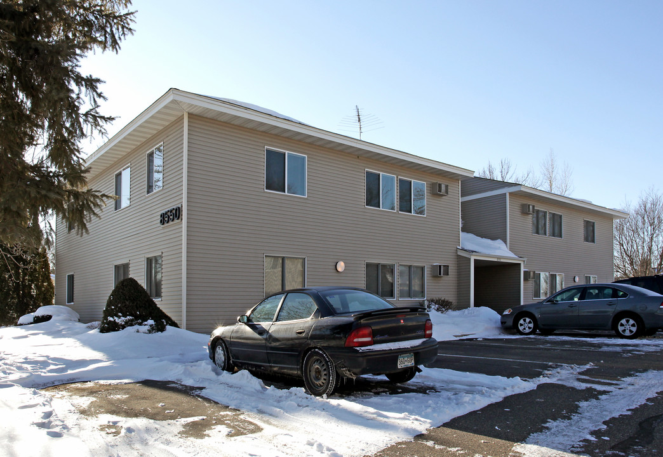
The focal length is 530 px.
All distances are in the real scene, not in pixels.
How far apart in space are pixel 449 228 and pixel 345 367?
15.2 m

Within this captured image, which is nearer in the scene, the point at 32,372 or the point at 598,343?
the point at 32,372

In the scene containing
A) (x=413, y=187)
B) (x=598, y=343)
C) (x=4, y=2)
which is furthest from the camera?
(x=413, y=187)

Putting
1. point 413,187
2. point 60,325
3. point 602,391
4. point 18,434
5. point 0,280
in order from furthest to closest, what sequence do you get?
1. point 0,280
2. point 413,187
3. point 60,325
4. point 602,391
5. point 18,434

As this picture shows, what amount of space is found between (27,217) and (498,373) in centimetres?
880

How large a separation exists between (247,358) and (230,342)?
0.56 meters

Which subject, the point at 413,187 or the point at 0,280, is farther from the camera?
the point at 0,280

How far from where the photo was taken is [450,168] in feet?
65.8

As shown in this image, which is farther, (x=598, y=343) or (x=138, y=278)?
(x=138, y=278)

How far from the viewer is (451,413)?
5520 millimetres

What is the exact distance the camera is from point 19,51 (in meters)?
10.0

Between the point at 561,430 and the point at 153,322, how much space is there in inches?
362

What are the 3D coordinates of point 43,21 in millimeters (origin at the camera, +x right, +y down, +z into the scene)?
(-5573, -4000, 10219)

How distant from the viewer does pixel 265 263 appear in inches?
581

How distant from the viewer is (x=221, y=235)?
14.0 meters

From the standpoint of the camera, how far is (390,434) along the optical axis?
4.84 meters

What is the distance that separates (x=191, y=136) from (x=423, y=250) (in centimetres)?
971

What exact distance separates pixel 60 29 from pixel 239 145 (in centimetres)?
508

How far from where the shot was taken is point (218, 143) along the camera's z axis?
555 inches

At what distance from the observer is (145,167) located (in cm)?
1588

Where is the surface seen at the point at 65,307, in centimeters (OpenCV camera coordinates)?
(-983, 292, 1948)

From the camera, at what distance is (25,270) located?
2497 centimetres

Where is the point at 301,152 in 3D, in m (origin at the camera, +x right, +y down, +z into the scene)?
(-0.91, -2.30, 15.90)
